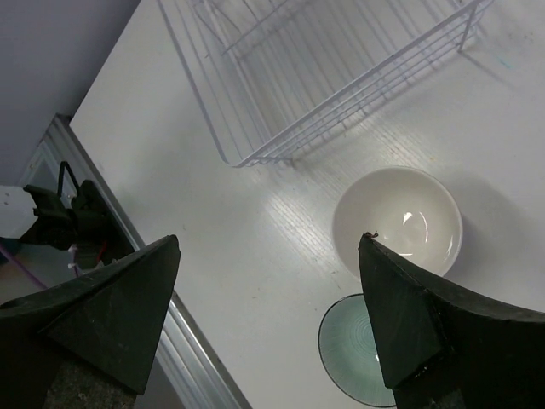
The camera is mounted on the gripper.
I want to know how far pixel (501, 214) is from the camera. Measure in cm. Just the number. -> 34.6
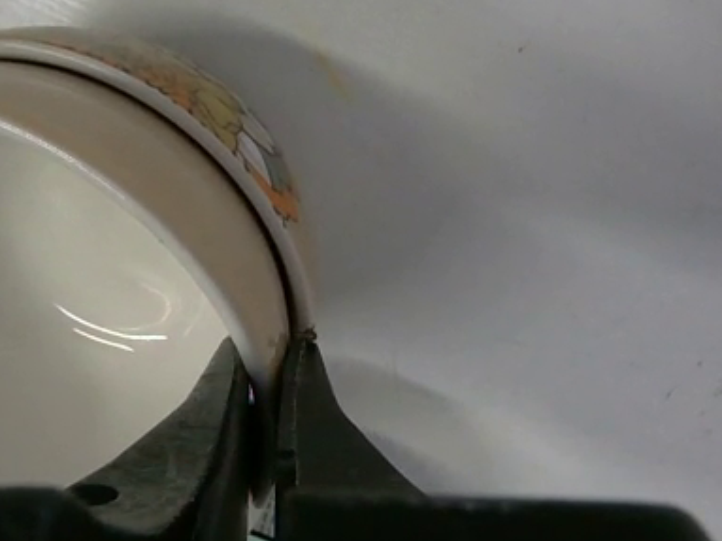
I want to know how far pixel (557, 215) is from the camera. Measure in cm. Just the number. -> 19.6
